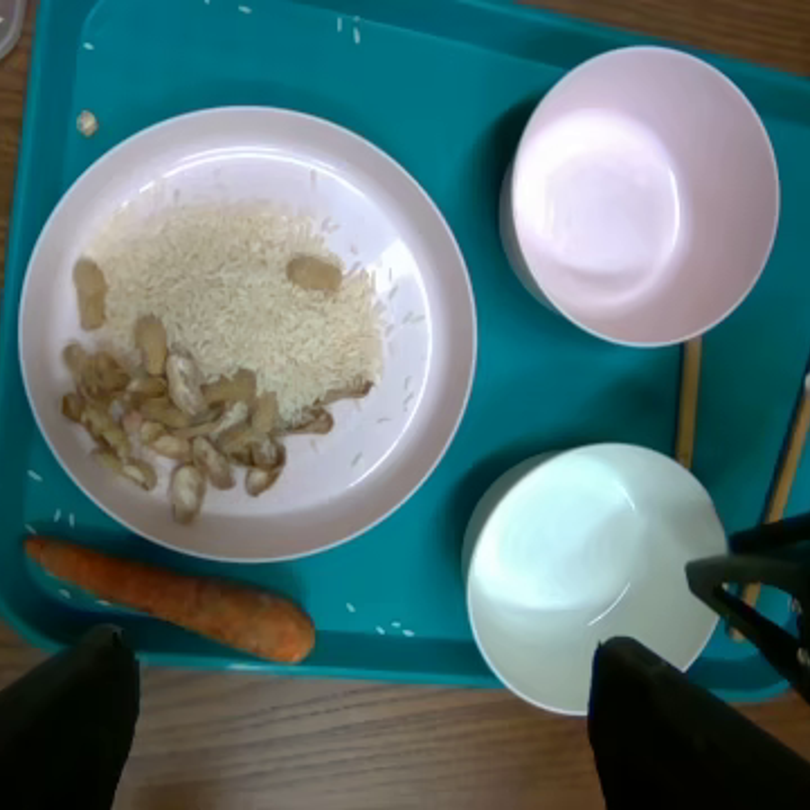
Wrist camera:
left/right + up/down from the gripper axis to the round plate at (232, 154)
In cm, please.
5.5cm left; 3.3cm up
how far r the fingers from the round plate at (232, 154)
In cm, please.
25.4cm
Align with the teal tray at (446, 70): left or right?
right
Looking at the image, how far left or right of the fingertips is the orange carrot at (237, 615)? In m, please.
0.053m left
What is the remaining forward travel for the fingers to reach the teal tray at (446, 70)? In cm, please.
28.5cm
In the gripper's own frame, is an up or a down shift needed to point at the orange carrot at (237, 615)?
down
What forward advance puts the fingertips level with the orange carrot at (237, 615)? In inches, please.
6.4in
